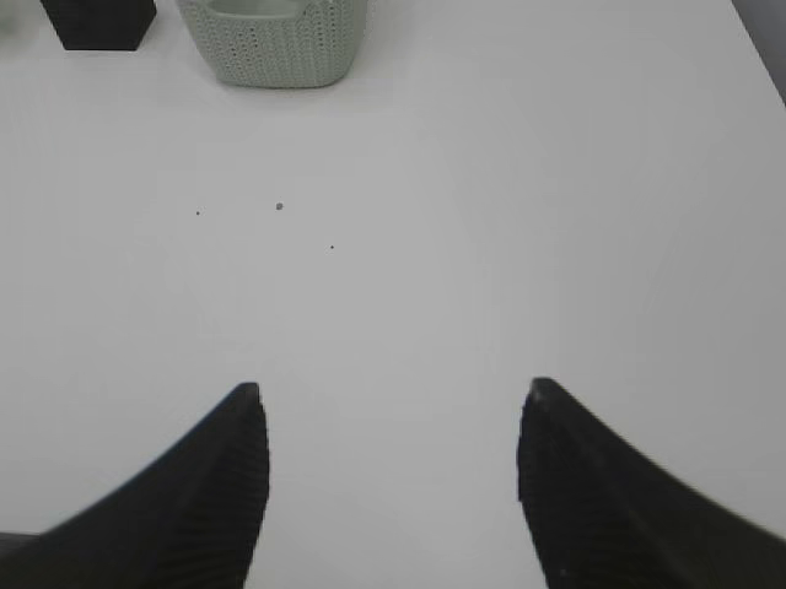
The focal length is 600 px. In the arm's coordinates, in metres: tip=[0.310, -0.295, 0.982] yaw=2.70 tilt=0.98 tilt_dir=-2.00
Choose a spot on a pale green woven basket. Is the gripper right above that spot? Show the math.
Pale green woven basket: pixel (265, 43)
Spot straight below the gripper: (388, 547)
Offset right in the picture: about -0.096 m
Offset up in the picture: about 0.374 m
Picture right, in the arm's axes = (cos(yaw), sin(yaw)) = (cos(2.70), sin(2.70)) = (-0.904, 0.427)
Picture up, in the arm's axes = (-sin(yaw), cos(yaw)) = (-0.427, -0.904)
Move = offset right * picture right + offset up * picture up = -0.096 * (-0.904, 0.427) + 0.374 * (-0.427, -0.904) = (-0.073, -0.379) m
Goal = tip + move = (0.310, -0.295) + (-0.073, -0.379) = (0.237, -0.674) m
Length of the move = sqrt((-0.073)^2 + (-0.379)^2) = 0.386 m
Lined up (within 0.02 m)? 0.386 >= 0.02, so no
